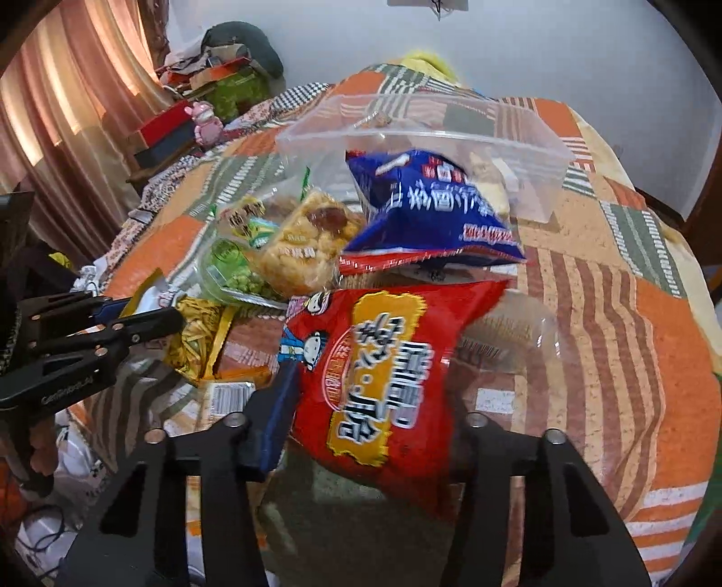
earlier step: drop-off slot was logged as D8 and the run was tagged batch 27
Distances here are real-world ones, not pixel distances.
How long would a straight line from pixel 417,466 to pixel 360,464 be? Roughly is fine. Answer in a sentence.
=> Between pixel 417,466 and pixel 360,464, the distance is 2 cm.
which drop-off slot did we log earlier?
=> the drop-off slot was logged as D8.
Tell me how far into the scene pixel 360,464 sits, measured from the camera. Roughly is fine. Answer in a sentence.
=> From the lens, pixel 360,464 is about 8 cm away.
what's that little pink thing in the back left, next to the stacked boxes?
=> it looks like a small pink toy animal figure.
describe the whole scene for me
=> a black gripper is in front of a surface covered with an orange, green and striped cloth, with a red snack bag between its jaws. more packaged snacks and a clear plastic bin sit behind it. in the background there's a pale wall, a curtain on the left and a pile of boxes and other stuff.
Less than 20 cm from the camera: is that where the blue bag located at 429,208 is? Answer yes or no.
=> yes
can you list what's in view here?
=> there's a red snack bag, a blue snack bag, some smaller food packets, a clear plastic bin, a patterned cloth, a pink toy figure, stacked boxes, a curtain and black gripper parts.
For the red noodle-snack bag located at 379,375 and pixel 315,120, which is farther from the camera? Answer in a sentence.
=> Seen from the camera, of the red noodle-snack bag located at 379,375 and pixel 315,120 the further one is pixel 315,120.
